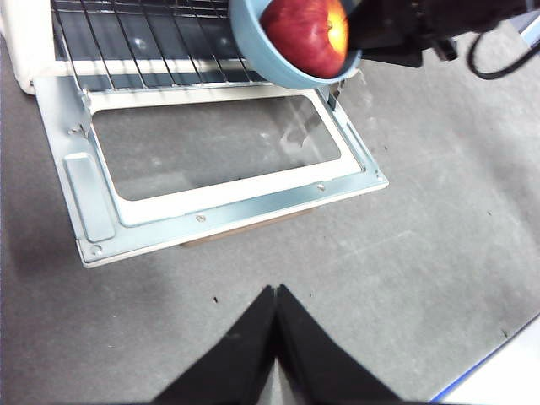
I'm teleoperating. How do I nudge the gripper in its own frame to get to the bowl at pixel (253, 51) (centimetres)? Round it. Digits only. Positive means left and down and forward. 2, -8, 24
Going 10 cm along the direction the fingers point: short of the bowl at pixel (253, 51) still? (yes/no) yes
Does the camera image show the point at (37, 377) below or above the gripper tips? below
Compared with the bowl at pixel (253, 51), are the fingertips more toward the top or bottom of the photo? bottom
